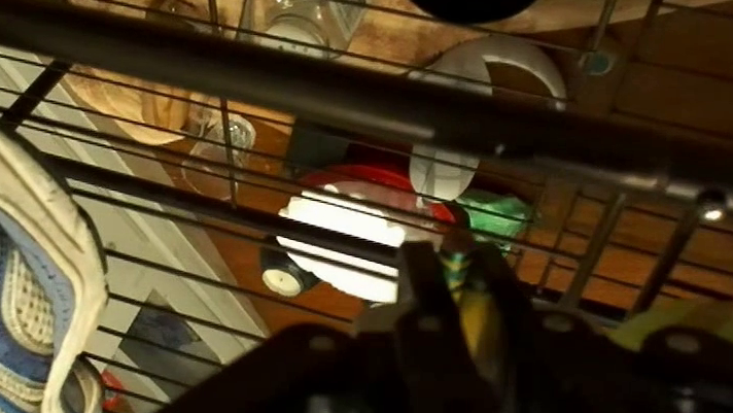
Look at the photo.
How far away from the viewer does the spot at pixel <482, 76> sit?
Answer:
512 millimeters
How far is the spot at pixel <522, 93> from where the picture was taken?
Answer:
521 millimeters
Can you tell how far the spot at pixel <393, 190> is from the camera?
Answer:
536 millimeters
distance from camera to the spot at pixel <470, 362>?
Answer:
115 millimeters
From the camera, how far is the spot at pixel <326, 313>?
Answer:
785 millimeters
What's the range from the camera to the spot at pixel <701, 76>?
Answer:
492 millimeters
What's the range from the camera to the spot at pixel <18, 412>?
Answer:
252 millimeters
